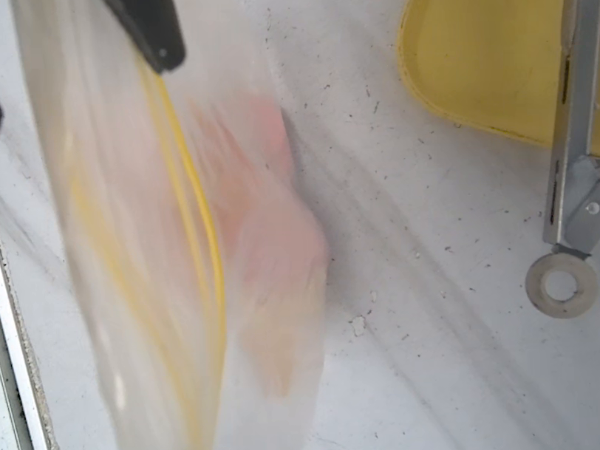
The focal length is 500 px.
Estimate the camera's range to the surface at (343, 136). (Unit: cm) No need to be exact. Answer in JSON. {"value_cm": 25}
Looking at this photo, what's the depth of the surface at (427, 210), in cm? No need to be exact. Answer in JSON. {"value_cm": 26}
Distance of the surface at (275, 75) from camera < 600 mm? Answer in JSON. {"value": true}
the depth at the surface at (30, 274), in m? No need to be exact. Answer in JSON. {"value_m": 0.26}
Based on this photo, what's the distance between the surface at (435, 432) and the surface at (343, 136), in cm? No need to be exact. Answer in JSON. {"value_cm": 14}
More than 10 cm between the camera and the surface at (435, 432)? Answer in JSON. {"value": true}
